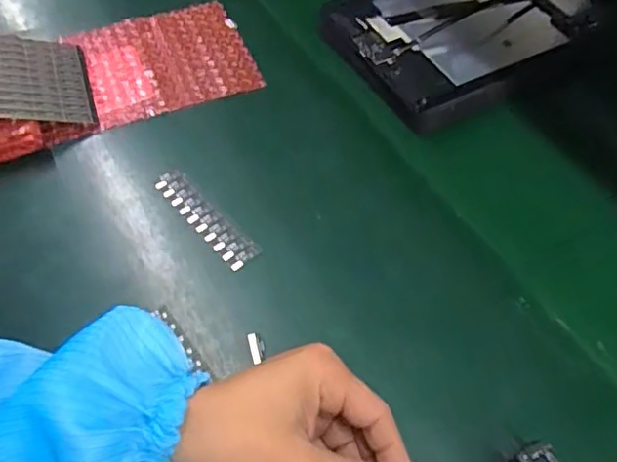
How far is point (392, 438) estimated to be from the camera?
0.913ft

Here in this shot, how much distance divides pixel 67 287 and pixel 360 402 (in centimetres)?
21.5

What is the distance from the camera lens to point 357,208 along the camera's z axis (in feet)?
1.408

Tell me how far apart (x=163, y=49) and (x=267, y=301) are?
25.2 cm

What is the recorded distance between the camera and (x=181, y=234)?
40.5cm

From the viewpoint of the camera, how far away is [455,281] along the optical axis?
39.7 centimetres

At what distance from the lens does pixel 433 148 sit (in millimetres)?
458

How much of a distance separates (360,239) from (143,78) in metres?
0.222

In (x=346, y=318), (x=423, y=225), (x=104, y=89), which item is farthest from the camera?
(x=104, y=89)

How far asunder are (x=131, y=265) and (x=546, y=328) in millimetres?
270

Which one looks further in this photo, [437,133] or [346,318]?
[437,133]

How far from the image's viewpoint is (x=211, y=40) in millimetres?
508

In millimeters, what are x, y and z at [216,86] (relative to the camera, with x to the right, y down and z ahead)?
(-75, -118, 480)

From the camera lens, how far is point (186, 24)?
0.521 meters

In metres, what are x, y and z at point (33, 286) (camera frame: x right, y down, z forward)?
(-0.180, 0.036, 0.388)

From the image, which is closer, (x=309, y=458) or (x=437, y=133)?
(x=309, y=458)

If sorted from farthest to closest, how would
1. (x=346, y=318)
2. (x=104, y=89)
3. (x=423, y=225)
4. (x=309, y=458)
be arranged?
(x=104, y=89), (x=423, y=225), (x=346, y=318), (x=309, y=458)

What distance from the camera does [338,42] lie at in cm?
49.8

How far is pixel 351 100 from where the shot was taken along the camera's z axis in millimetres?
471

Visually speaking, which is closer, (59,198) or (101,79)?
(59,198)

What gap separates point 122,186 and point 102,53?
5.83 inches

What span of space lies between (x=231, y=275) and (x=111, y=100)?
18.7 centimetres

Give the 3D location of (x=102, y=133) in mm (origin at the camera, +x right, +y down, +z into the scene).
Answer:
(-158, -75, 455)
